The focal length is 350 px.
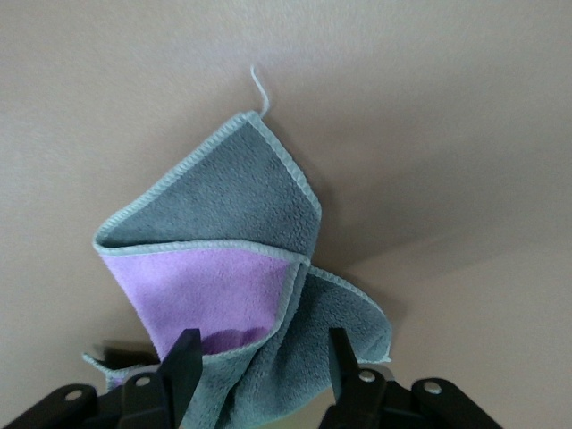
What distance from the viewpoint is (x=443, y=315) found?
8.24 inches

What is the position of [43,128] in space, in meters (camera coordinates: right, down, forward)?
(-0.124, -0.045, 0.174)

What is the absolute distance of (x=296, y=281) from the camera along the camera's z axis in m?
0.184

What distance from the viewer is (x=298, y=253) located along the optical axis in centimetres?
18.4

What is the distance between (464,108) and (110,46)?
16.5cm

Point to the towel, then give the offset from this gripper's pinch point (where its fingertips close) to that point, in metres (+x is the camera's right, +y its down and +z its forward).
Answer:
[237, 268], offset (-0.018, -0.030, 0.030)

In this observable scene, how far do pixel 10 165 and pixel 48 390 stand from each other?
17.5 cm

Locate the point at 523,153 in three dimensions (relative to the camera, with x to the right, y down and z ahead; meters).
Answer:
(0.114, -0.030, 0.166)

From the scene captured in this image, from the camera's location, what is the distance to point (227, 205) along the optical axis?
184 mm

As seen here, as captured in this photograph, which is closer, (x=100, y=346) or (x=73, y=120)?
(x=73, y=120)

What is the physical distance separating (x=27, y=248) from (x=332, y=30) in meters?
0.210

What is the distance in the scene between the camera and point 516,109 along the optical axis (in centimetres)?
15.8

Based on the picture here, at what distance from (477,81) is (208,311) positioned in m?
0.186

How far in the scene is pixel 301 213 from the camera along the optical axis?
0.180 meters

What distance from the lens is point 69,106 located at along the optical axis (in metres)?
0.169

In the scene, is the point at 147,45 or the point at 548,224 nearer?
the point at 147,45

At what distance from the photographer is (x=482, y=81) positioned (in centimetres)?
15.4
